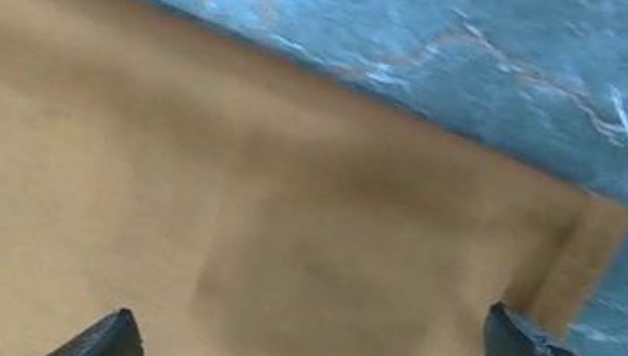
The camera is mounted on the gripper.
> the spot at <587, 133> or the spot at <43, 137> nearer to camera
The spot at <587, 133>.
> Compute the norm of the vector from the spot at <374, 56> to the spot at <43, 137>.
About 7.5 centimeters.
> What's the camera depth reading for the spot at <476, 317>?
About 15.8 centimeters.
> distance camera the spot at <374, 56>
About 15.5 centimeters.
